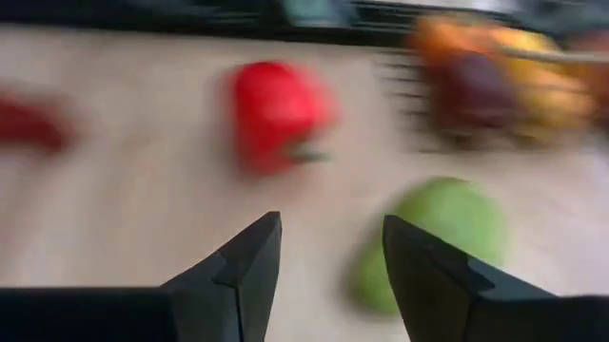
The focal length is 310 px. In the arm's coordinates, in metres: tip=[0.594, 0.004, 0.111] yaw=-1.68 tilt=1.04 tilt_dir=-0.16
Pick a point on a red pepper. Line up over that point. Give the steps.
Red pepper: at (282, 103)
Spot straight below the gripper: (310, 309)
Offset right in the picture ≈ -0.024 m
Offset up in the picture ≈ 0.110 m
Picture right, in the arm's axes = (cos(yaw), sin(yaw)) = (cos(-1.68), sin(-1.68)) = (-0.109, -0.994)
Picture up, in the arm's axes = (-sin(yaw), cos(yaw)) = (0.994, -0.109)
Move = offset right · picture right + offset up · picture up = -0.024 · (-0.109, -0.994) + 0.110 · (0.994, -0.109) = (0.112, 0.012) m
Goal = tip + move = (0.594, 0.004) + (0.112, 0.012) = (0.706, 0.016) m
Length of the move = √(0.112² + 0.012²) = 0.113 m
Lined up already (within 0.02 m)? 0.113 ≥ 0.02, so no
